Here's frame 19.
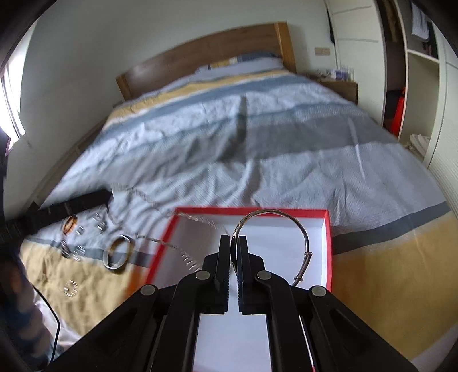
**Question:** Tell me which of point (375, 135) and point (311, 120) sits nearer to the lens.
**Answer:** Going with point (375, 135).

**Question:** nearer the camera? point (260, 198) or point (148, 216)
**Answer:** Point (260, 198) is nearer.

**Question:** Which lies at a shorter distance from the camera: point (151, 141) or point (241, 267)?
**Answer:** Point (241, 267), I think.

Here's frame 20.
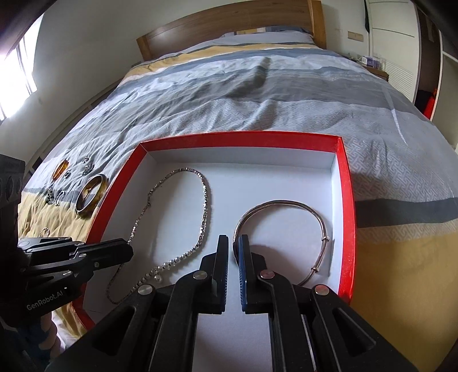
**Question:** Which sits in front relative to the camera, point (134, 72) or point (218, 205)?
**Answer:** I'd say point (218, 205).

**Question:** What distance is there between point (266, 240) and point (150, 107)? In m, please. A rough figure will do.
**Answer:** I'd say 0.43 m.

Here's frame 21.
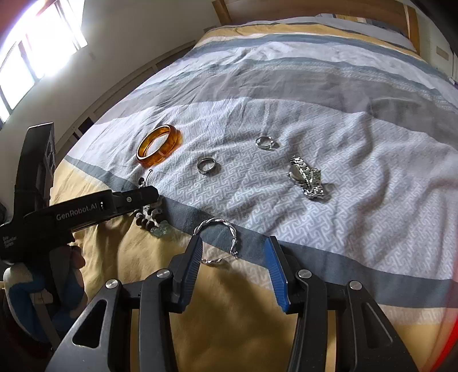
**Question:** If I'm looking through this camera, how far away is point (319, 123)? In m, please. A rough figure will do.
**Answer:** Close to 0.18 m.

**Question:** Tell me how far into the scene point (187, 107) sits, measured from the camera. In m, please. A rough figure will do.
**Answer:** Its depth is about 0.29 m.

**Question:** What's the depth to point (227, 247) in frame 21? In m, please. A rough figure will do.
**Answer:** 0.13 m.

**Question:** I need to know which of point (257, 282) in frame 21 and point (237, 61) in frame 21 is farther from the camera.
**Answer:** Point (237, 61) in frame 21.

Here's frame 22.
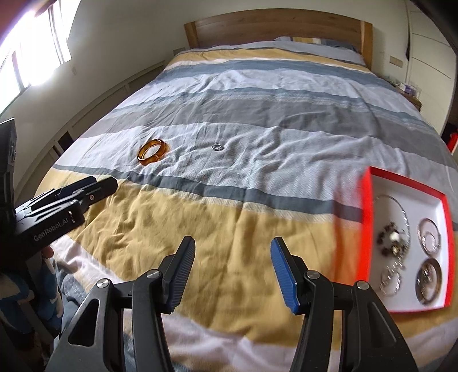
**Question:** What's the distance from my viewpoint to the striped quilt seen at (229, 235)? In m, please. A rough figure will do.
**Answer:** About 0.23 m from the camera.

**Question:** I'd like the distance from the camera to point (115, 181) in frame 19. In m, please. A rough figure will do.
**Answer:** It's about 0.45 m away.

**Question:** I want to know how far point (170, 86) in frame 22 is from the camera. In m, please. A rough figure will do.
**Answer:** It's roughly 0.78 m from the lens.

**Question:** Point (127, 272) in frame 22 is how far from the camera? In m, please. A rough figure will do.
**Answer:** It's about 0.20 m away.

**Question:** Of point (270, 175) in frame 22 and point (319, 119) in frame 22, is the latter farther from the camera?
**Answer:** Yep.

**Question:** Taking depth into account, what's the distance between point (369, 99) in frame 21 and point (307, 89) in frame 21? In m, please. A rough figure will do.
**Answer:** Roughly 0.10 m.

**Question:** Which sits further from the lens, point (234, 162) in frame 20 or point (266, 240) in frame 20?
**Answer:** Point (234, 162) in frame 20, it's more distant.

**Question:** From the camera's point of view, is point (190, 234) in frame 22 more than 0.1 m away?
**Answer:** Yep.

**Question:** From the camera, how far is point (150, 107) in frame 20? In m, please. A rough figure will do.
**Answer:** It's 0.38 m away.

